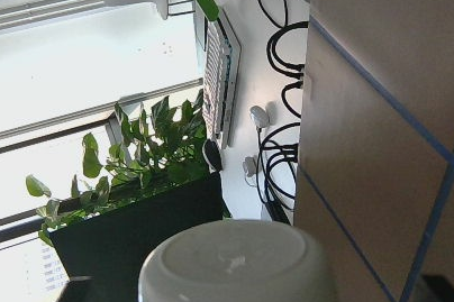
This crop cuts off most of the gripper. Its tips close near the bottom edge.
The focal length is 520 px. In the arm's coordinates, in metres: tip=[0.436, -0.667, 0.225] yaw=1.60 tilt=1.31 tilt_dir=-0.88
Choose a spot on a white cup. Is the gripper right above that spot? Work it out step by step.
White cup: at (237, 293)
Spot straight below the gripper: (252, 287)
Gap right in the image ≈ 0.011 m, after correcting for the viewing angle (in raw pixels, the point is left of the landing spot)
Gap up in the image ≈ 0.022 m
Image right, in the arm's axes = (cos(yaw), sin(yaw)) = (cos(1.60), sin(1.60)) = (-0.029, 1.000)
Image up, in the arm's axes = (-sin(yaw), cos(yaw)) = (-1.000, -0.029)
Move = gap right × image right + gap up × image up = 0.011 × (-0.029, 1.000) + 0.022 × (-1.000, -0.029) = (-0.022, 0.010) m
Goal = tip + move = (0.436, -0.667) + (-0.022, 0.010) = (0.414, -0.657) m
Distance to move = √((-0.022)² + 0.010²) = 0.024 m
Lined up (within 0.02 m)? 0.024 ≥ 0.02, so no
